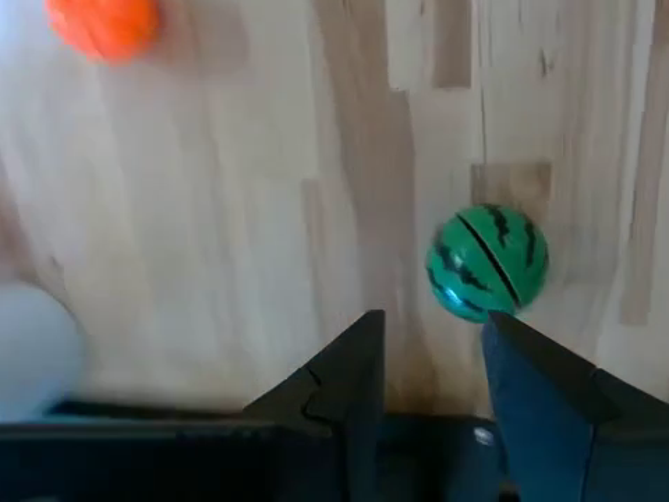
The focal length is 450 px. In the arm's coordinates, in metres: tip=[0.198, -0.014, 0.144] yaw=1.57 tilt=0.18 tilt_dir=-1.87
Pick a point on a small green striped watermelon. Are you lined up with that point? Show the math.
Small green striped watermelon: pixel (489, 262)
Where the gripper would land: (466, 223)
Offset right in the picture ≈ 0.012 m
Offset up in the picture ≈ -0.016 m
Picture right, in the arm's axes = (cos(yaw), sin(yaw)) = (cos(1.57), sin(1.57)) = (0.001, 1.000)
Picture up, in the arm's axes = (-sin(yaw), cos(yaw)) = (-1.000, 0.001)
Move = offset right × picture right + offset up × picture up = 0.012 × (0.001, 1.000) + (-0.016) × (-1.000, 0.001) = (0.016, 0.012) m
Goal = tip + move = (0.198, -0.014) + (0.016, 0.012) = (0.214, -0.002) m
Distance to move = √(0.016² + 0.012²) = 0.02000 m
Lined up (within 0.02 m)? 0.02000 ≥ 0.02, so no
